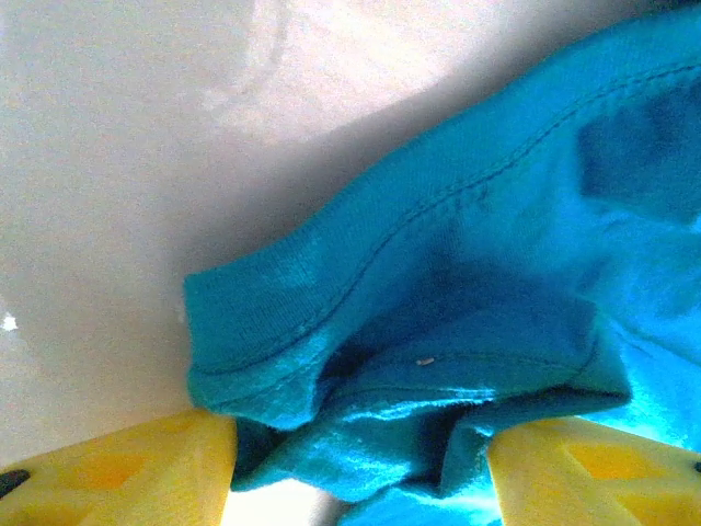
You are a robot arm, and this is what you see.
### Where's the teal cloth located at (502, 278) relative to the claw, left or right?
right

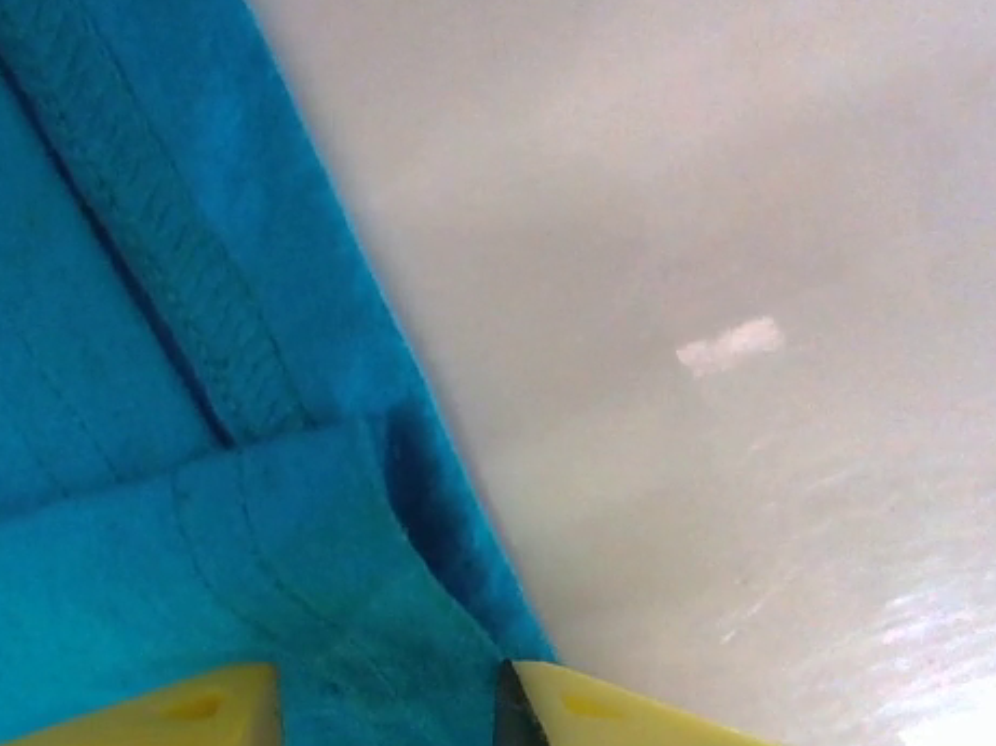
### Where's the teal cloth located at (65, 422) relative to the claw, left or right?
left

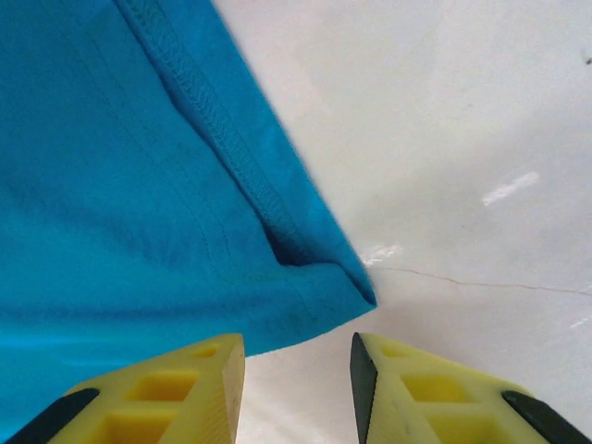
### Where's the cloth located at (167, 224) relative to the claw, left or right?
left

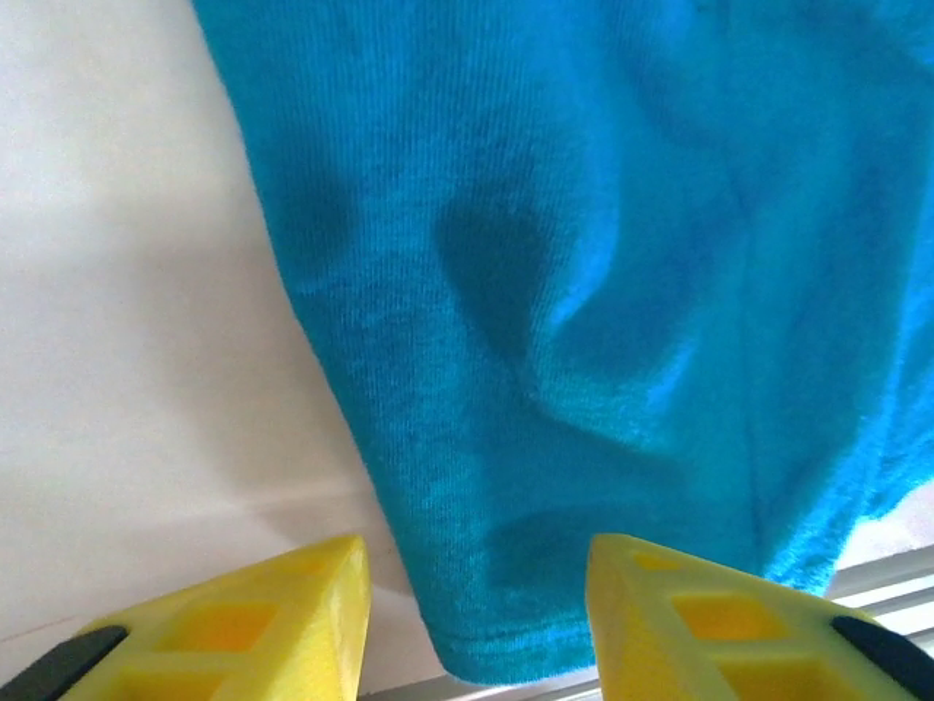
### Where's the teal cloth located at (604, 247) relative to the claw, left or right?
right

